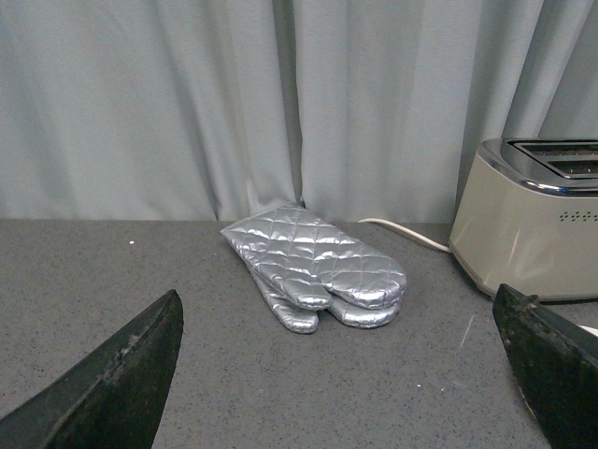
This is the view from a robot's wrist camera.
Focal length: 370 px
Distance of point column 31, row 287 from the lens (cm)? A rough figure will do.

51 cm

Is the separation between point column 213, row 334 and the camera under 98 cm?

Yep

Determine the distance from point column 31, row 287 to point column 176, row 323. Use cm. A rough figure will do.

54 cm

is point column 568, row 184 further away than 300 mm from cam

Yep

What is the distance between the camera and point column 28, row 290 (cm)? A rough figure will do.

50 cm

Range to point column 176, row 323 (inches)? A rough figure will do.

4 in

